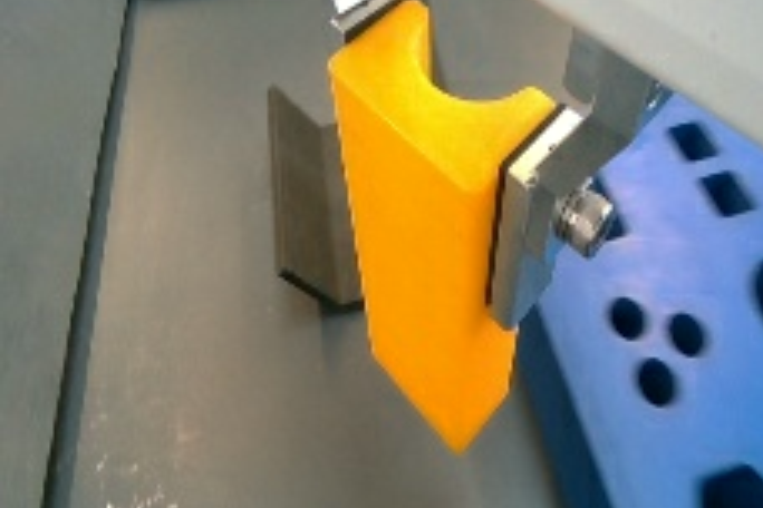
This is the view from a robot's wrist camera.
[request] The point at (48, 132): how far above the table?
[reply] approx. 1.2 in
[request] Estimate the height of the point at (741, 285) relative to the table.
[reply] approx. 2.0 in
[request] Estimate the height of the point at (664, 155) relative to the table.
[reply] approx. 2.0 in
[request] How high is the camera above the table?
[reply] approx. 9.6 in
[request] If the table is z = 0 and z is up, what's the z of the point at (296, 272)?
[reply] approx. 1.2 in
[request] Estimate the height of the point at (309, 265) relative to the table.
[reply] approx. 0.9 in
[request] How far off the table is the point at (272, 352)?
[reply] approx. 0.0 in
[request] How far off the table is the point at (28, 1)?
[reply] approx. 2.0 in
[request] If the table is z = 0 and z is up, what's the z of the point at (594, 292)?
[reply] approx. 2.0 in
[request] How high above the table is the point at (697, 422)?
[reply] approx. 2.0 in
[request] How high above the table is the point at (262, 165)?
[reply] approx. 0.0 in
